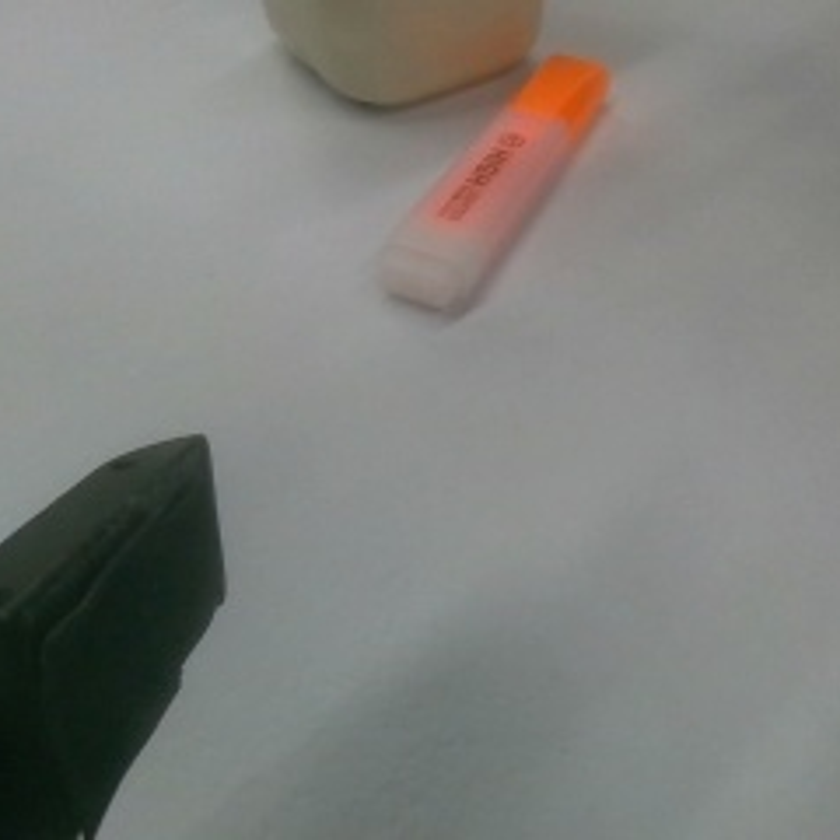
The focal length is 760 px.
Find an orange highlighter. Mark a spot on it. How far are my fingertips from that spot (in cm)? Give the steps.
Where the fingertips would meet: at (549, 463), depth ≈ 11.2 cm
Orange highlighter: at (456, 236), depth ≈ 19.2 cm
Forward = object depth - fingertip depth = 19.2 - 11.2 = 8.0 cm
Right of the fingertips ≈ -1.6 cm
Down from the fingertips ≈ -5.3 cm
Distance = √(forward² + right² + down²) = √(8.0² + (-1.6)² + (-5.3)²) = 9.7 cm
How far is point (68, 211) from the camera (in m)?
0.22
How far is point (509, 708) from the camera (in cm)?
13.4
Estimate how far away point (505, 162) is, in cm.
21.2
